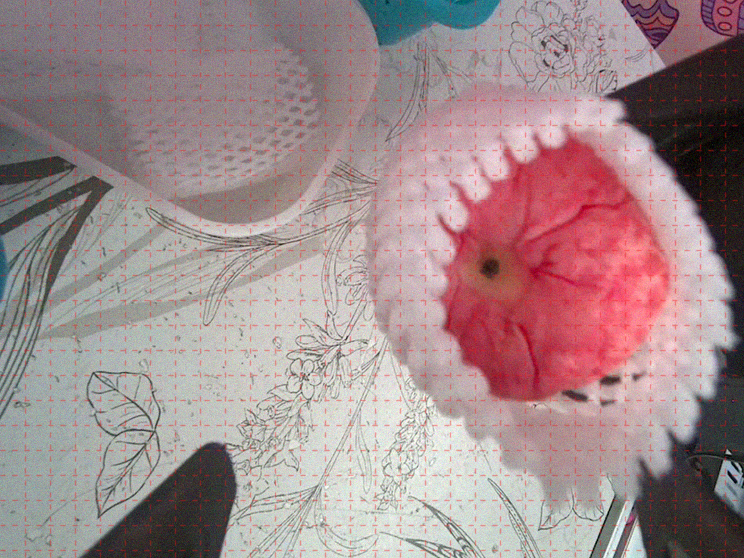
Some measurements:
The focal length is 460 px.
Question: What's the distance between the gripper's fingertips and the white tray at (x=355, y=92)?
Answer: 224mm

